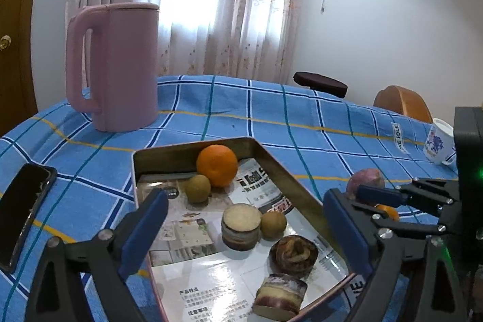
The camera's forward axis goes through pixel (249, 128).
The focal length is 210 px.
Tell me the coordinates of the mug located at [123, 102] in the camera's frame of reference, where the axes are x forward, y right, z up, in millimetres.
(296, -198, 50)
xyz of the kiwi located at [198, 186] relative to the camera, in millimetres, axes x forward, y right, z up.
(202, -46, -53)
